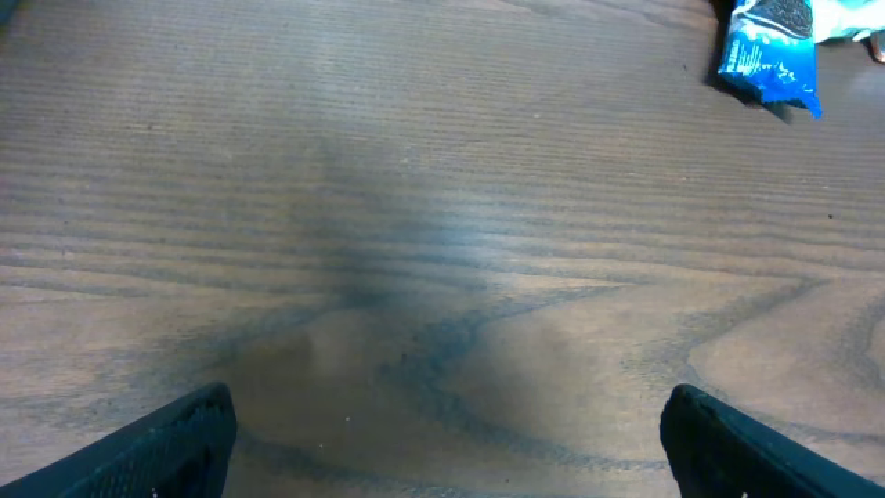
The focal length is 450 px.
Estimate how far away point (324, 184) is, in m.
0.204
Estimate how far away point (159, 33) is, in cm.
22.4
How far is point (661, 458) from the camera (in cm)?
17.7
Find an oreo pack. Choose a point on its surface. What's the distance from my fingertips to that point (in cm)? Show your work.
Where the fingertips would meet: pixel (440, 409), depth: about 9.5 cm
Oreo pack: pixel (769, 56), depth: about 26.3 cm
Ahead = object depth - fingertip depth = 26.3 - 9.5 = 16.8 cm
Right of the fingertips: about 19.3 cm
Down from the fingertips: about -14.9 cm
Straight-line distance = sqrt(ahead^2 + right^2 + down^2) = sqrt(16.8^2 + 19.3^2 + (-14.9)^2) = 29.6 cm
